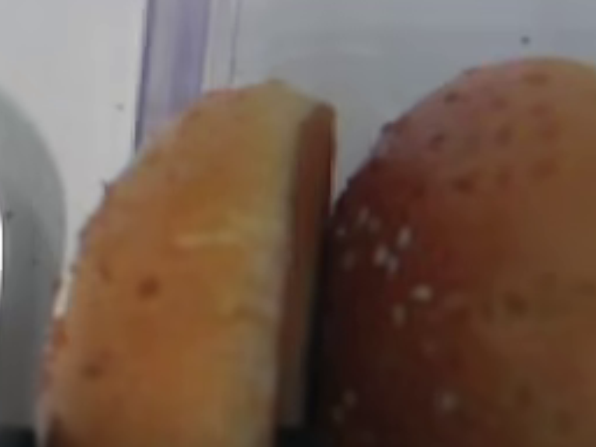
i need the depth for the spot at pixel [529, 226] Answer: around 122 millimetres
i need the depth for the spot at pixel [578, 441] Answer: around 113 millimetres
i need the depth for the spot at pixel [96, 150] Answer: around 201 millimetres
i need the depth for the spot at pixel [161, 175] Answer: around 117 millimetres
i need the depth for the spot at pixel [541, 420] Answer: around 114 millimetres
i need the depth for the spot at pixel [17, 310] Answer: around 198 millimetres
